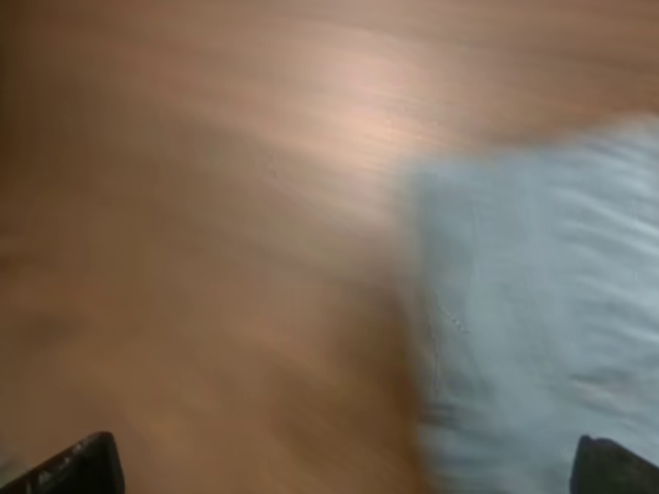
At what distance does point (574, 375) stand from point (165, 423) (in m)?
0.330

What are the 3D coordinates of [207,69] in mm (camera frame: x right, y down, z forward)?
(-102, -149, 462)

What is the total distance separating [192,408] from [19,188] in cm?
32.1

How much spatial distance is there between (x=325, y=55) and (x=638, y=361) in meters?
0.293

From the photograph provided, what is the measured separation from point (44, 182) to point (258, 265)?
11.31 inches

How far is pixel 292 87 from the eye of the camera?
0.417m

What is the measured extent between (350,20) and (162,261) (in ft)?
0.822

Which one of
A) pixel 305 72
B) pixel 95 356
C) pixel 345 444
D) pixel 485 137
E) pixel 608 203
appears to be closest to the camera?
pixel 608 203

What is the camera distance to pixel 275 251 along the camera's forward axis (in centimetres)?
41.4

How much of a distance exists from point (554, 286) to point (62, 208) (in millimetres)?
465

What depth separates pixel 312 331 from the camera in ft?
1.290

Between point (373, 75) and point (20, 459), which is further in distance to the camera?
point (20, 459)

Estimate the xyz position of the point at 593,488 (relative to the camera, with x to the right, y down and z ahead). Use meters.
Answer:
(0.043, 0.040, 0.085)

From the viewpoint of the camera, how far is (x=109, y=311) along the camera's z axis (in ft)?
1.649

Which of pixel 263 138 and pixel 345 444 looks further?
pixel 263 138

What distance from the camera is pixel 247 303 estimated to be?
424 millimetres

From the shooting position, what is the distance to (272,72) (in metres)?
0.428

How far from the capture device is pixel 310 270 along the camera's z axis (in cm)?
39.8

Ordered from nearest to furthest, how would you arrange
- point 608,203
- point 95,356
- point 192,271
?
point 608,203 < point 192,271 < point 95,356

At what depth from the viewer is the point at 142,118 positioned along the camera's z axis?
1.633ft

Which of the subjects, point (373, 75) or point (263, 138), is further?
point (263, 138)

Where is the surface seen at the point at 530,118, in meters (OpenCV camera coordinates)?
(0.123, -0.078, 0.326)

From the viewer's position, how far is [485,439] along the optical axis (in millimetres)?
325
